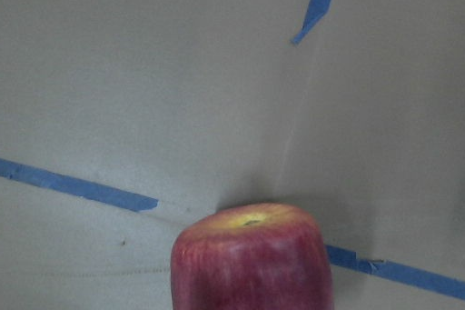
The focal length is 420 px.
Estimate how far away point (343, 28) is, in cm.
20.4
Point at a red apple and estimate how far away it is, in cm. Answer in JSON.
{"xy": [252, 284], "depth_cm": 16.1}
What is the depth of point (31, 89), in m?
0.22
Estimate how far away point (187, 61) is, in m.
0.21
